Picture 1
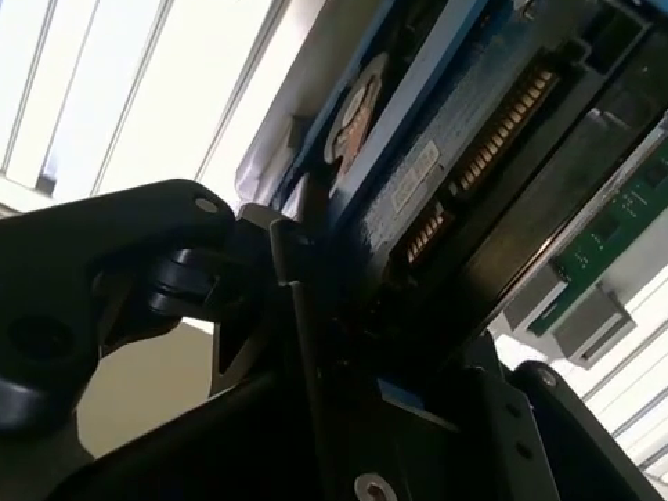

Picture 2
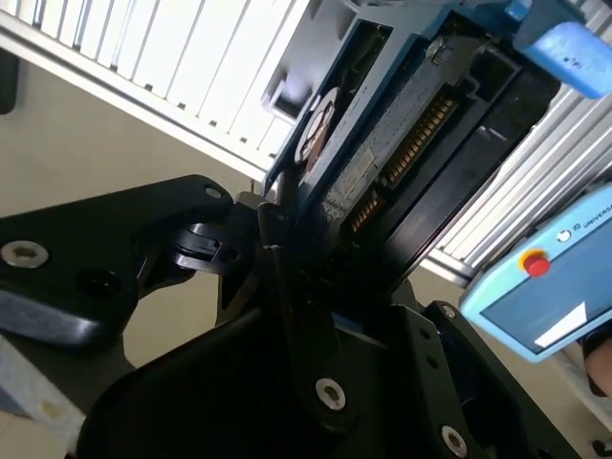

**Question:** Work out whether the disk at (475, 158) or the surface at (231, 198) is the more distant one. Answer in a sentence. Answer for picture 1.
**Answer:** Given the disk at (475, 158) and the surface at (231, 198), the farther one from the lens is the surface at (231, 198).

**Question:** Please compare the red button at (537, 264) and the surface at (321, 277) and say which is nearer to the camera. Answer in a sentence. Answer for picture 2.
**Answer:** Between the red button at (537, 264) and the surface at (321, 277), the one that comes first in depth is the surface at (321, 277).

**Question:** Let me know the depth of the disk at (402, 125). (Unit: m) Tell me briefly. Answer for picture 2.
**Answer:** The disk at (402, 125) sits 0.101 m from the camera.

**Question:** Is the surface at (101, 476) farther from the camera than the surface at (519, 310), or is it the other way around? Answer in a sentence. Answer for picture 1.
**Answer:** Ranking the surface at (101, 476) and the surface at (519, 310) by depth, the farther comes out as the surface at (519, 310).

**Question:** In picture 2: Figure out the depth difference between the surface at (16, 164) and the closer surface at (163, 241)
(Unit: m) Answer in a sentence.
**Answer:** How much farther the surface at (16, 164) is than the surface at (163, 241) from the camera: 1.282 m.

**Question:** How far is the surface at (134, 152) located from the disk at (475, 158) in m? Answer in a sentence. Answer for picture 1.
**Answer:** A straight line from the surface at (134, 152) to the disk at (475, 158) would be 0.194 m long.

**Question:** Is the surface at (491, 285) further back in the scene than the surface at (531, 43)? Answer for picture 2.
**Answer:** Yes

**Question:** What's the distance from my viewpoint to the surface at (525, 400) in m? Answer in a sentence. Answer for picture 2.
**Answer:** The distance from the camera to the surface at (525, 400) is 0.095 m.

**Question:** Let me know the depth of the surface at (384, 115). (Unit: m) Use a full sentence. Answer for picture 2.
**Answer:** The distance between the camera and the surface at (384, 115) comes out to 0.112 m.

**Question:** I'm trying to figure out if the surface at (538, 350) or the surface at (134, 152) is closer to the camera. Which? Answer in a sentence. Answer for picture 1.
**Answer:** Of the surface at (134, 152) and the surface at (538, 350), the one nearer the lens is the surface at (134, 152).

